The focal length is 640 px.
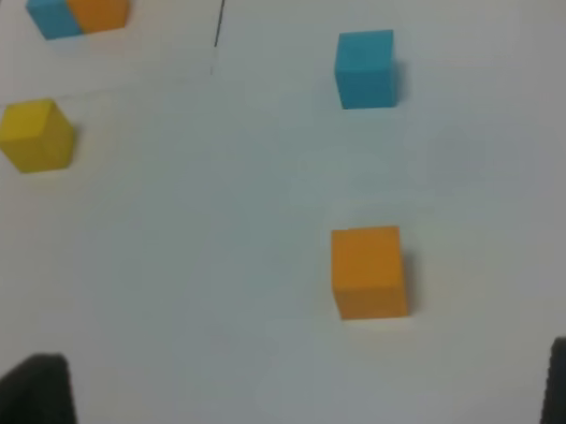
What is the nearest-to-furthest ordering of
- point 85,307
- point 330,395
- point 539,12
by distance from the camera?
point 330,395 < point 85,307 < point 539,12

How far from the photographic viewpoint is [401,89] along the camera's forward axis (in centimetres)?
49.1

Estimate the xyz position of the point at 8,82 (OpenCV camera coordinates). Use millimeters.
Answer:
(-252, -119, 596)

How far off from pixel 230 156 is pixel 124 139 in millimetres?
96

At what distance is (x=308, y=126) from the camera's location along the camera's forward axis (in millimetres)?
488

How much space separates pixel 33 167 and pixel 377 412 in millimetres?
329

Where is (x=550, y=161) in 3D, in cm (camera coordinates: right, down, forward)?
(17.3, -3.3, 42.4)

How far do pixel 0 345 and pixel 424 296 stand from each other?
271mm

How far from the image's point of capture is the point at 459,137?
0.452 meters

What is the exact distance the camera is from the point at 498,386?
0.342m

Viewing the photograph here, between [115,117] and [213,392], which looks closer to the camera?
[213,392]

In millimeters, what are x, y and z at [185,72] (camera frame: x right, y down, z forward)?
(-84, -119, 554)

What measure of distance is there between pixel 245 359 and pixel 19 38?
0.431 meters

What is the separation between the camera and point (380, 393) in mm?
352

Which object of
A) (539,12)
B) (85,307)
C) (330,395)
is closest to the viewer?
(330,395)

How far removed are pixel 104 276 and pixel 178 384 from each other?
102mm

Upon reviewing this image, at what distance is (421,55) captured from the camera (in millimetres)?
510

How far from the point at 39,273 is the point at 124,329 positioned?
0.284ft

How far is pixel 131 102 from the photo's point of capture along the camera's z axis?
54.5 centimetres

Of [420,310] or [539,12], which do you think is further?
[539,12]

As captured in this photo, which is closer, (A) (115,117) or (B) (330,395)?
(B) (330,395)

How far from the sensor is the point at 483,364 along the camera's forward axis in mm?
351

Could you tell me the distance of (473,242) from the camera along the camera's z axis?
1.309 feet
